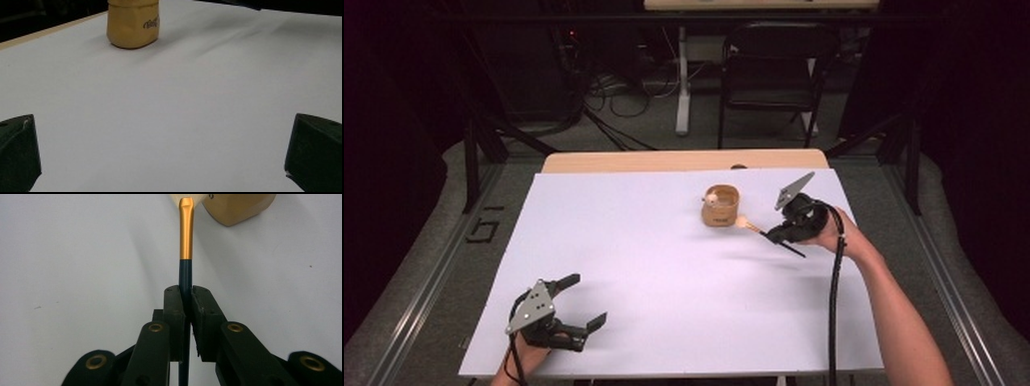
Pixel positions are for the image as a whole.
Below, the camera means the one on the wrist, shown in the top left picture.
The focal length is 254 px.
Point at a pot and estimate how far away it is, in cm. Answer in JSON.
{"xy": [134, 13], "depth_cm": 35.1}
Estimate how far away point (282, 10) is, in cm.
56.7
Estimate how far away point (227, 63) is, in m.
0.34
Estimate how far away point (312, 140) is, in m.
0.08
